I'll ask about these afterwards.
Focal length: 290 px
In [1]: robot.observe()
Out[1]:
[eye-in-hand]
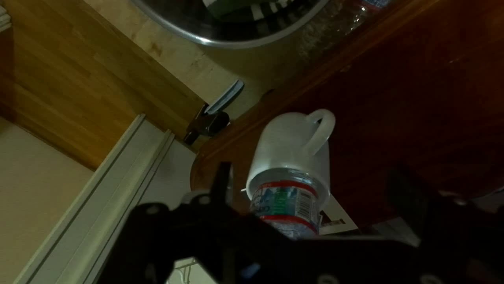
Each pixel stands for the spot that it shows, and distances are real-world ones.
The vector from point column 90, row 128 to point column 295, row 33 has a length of 7 feet.
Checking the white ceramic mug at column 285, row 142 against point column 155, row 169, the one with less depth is the white ceramic mug at column 285, row 142.
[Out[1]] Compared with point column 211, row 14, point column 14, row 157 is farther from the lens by 6 feet.
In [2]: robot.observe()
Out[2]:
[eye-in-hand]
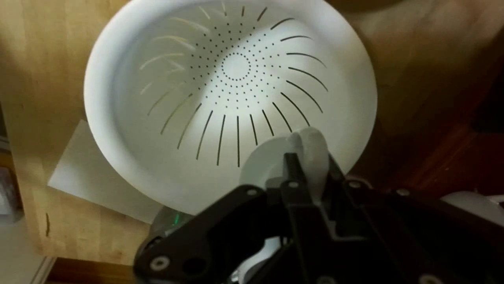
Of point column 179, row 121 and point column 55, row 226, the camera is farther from point column 55, row 226.
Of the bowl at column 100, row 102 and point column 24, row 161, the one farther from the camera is point column 24, row 161.
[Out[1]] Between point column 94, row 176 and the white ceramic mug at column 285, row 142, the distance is 5 feet.
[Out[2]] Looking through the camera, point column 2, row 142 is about 5 feet away.
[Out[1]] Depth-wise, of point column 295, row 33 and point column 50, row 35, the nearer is point column 295, row 33.
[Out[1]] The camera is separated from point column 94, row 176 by 5 feet.
